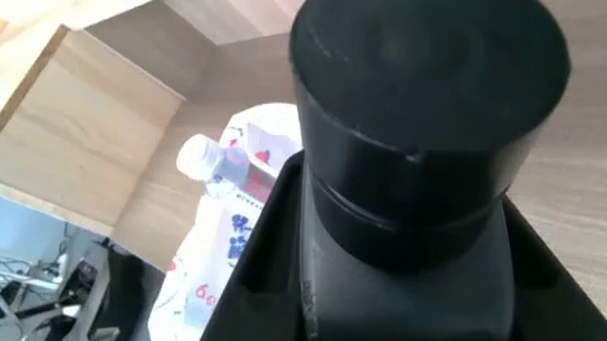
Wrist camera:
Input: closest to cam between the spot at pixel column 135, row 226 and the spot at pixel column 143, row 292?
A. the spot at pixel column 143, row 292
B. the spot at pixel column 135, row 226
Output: B
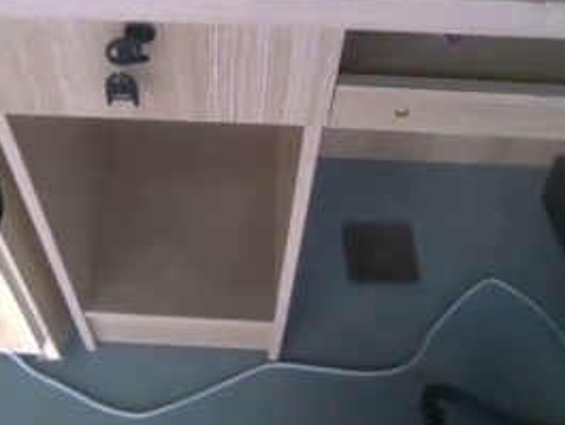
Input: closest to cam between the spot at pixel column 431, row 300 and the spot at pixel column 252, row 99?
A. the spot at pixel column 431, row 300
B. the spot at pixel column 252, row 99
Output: B
